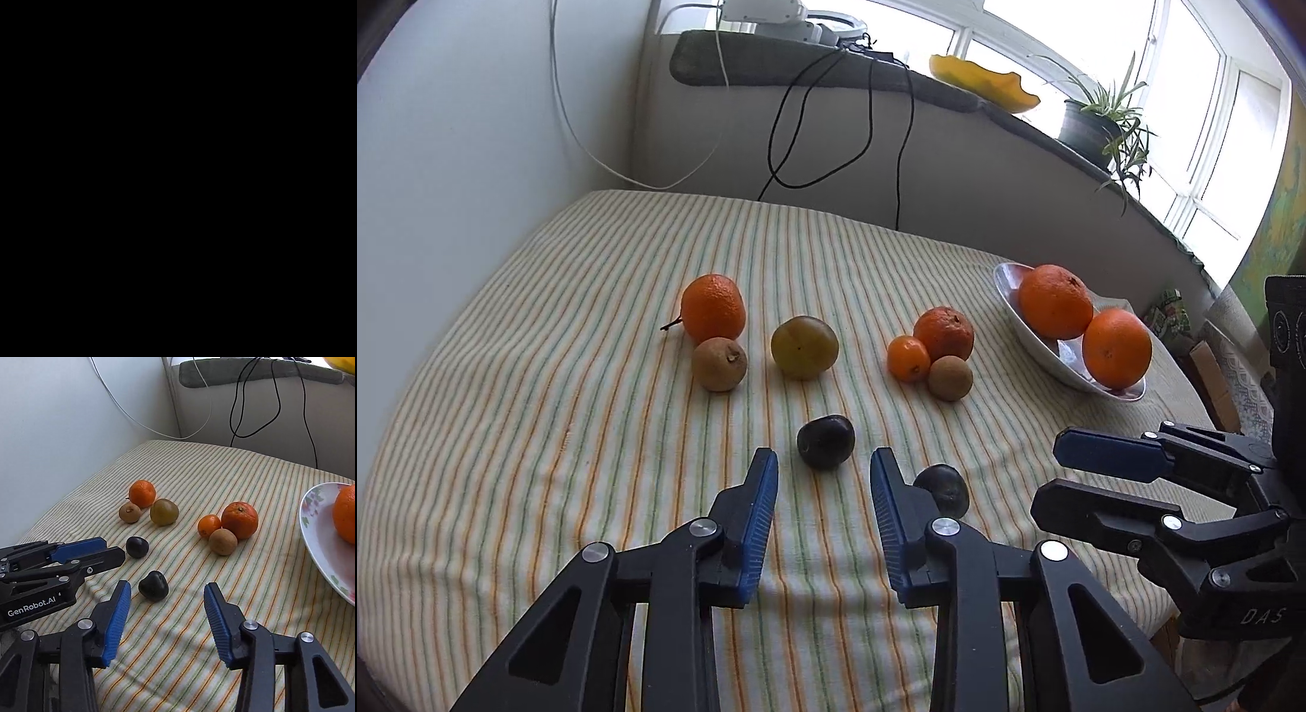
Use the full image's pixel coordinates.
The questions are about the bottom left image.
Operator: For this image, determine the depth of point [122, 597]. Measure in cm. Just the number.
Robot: 10.2
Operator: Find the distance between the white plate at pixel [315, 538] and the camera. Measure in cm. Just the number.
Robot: 16.1
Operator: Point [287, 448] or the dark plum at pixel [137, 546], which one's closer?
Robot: dark plum at pixel [137, 546]
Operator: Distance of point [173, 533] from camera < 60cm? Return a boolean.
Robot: true
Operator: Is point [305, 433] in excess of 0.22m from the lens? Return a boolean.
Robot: true
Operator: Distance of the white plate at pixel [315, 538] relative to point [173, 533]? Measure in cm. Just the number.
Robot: 15.6
